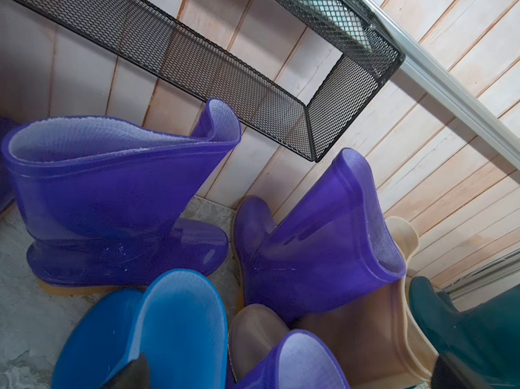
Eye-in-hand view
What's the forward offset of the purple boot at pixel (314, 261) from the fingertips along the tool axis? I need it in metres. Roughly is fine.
Something like 0.20m.
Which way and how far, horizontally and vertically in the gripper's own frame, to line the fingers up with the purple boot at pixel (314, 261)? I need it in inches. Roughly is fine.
Move the gripper 1in right and 4in down.
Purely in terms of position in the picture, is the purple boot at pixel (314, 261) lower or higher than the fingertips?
The purple boot at pixel (314, 261) is higher in the picture.
